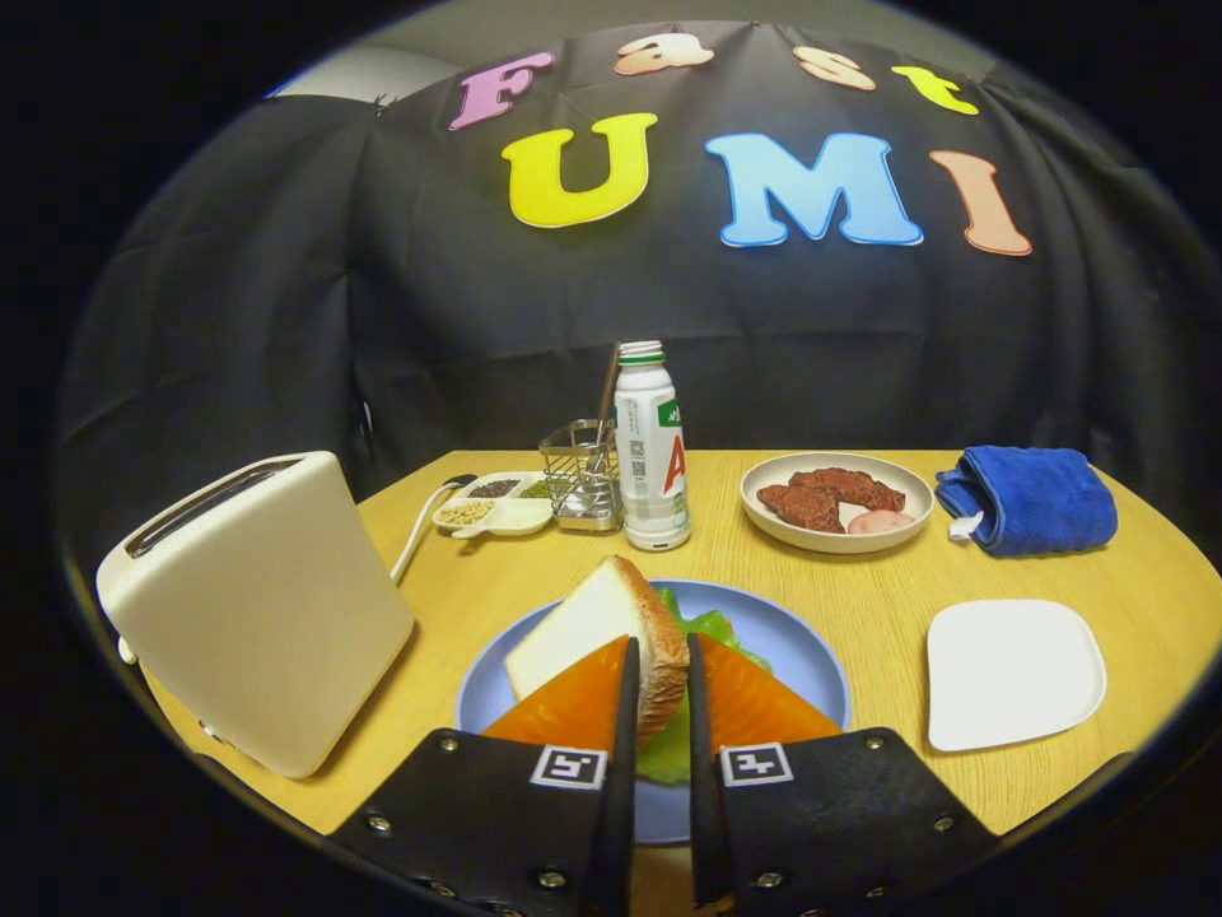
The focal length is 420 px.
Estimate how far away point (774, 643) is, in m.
0.225
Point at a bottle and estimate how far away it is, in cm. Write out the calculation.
Position in the image: (649, 446)
Endpoints: (617, 449), (684, 443)
Apparent size = sqrt((684 - 617)^2 + (449 - 443)^2) = 67 px
Physical size: about 5.6 cm
Distance = focal length * physical size / apparent size = 420 * 5.6 / 67 = 35.1 cm
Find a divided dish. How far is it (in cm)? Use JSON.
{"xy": [497, 507], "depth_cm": 45.5}
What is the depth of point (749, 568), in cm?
33.8
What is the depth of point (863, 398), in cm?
63.3
